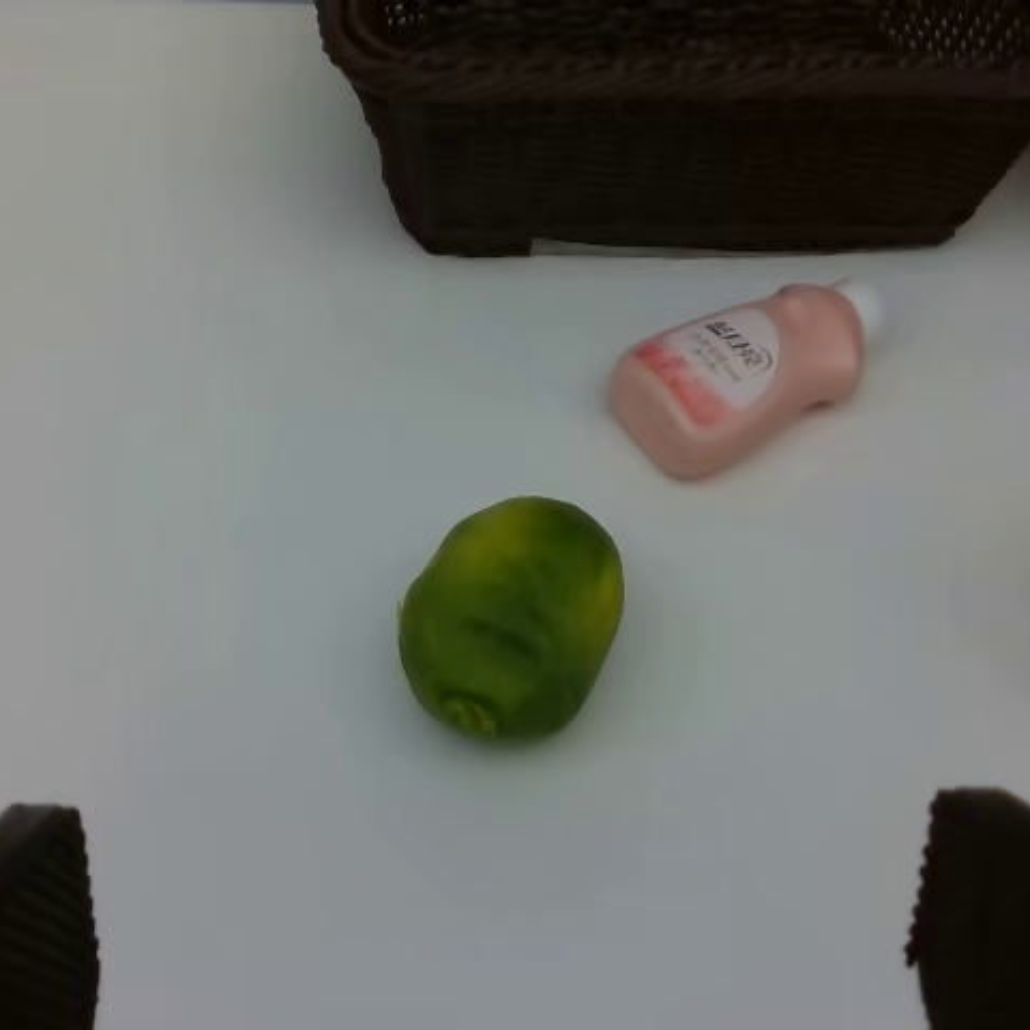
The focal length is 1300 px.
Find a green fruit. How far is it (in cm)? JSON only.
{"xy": [511, 619], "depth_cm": 35.7}
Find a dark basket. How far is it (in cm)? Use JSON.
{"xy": [715, 119], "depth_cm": 44.5}
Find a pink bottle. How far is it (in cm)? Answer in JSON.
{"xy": [741, 380], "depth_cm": 43.5}
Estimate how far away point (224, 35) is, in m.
0.600
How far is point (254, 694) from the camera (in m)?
0.393
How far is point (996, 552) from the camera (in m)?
0.438
